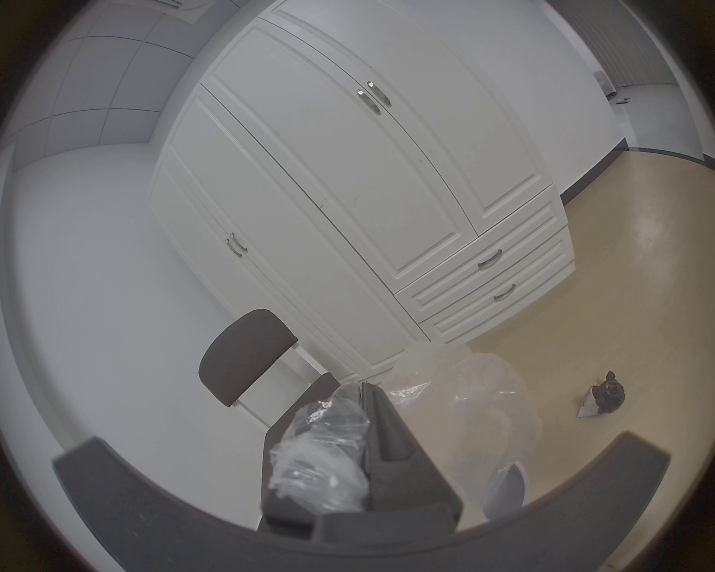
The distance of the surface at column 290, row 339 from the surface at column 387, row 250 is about 48.0 centimetres.
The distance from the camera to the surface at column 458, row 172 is 54.0 centimetres.
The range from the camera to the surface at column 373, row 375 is 102.7 centimetres.
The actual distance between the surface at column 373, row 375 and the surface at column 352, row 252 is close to 70.9 centimetres.
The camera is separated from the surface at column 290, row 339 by 66.3 centimetres.
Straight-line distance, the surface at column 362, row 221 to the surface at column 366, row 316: 40.6 centimetres.
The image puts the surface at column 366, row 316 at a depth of 84.6 centimetres.
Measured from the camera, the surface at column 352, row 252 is 72.3 centimetres away.
